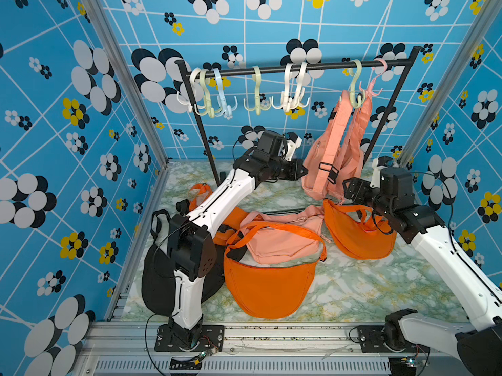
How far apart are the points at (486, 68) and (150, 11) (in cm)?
107.9
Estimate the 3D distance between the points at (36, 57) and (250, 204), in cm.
77.4
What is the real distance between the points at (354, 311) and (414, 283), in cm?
23.8
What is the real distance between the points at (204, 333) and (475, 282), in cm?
69.9
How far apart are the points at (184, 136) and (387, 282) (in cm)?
102.5
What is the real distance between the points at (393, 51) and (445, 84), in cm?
24.2
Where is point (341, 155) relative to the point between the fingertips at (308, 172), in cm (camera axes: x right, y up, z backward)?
12.7, 6.3, -5.6
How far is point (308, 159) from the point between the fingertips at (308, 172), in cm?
15.9
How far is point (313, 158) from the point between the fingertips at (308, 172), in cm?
17.7
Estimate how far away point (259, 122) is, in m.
1.114
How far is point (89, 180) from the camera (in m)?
0.769
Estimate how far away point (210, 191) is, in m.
1.078
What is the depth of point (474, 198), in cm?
84.7
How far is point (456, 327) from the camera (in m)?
0.510
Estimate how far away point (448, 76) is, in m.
0.907
